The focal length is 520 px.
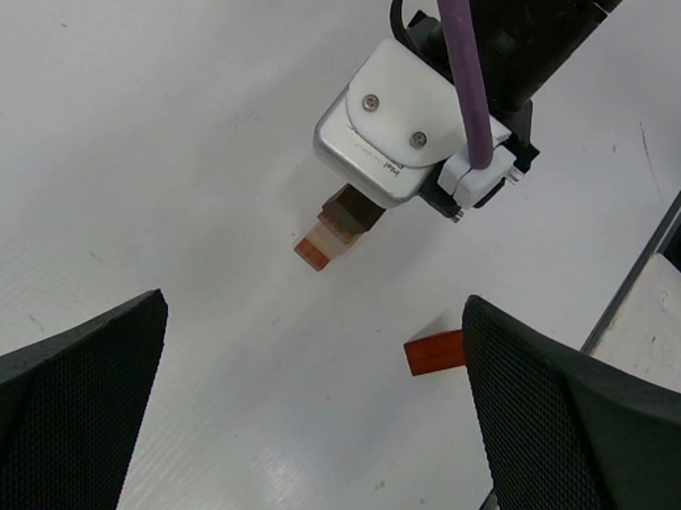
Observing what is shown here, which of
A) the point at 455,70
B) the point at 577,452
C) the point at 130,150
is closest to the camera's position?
the point at 577,452

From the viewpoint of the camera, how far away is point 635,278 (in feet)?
1.783

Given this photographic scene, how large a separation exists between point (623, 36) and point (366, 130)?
1.956 ft

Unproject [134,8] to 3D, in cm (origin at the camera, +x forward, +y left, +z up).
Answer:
(45.4, 18.7, 22.4)

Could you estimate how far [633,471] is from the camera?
65 mm

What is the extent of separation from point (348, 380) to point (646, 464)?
1.273 ft

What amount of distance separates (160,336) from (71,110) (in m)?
0.357

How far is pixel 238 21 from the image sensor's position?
479mm

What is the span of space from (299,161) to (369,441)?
0.825ft

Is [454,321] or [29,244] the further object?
[454,321]

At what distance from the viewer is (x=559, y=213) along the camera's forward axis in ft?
1.753

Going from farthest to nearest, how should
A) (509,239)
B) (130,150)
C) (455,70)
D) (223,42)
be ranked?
(509,239) > (223,42) > (130,150) > (455,70)

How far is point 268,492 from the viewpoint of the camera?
0.406 m

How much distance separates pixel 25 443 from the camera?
0.082m

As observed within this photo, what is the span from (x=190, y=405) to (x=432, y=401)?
20.6 cm

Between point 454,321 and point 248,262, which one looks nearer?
point 248,262

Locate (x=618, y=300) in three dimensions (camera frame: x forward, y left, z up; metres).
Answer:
(0.534, -0.288, -0.047)

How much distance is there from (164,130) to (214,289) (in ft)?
0.478

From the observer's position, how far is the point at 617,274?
21.20 inches

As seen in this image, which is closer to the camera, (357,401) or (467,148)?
(467,148)

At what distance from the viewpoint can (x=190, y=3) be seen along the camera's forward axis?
1.542 ft

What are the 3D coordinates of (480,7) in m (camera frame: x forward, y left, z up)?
(0.215, -0.060, 0.105)

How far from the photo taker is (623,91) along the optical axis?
59.4 cm
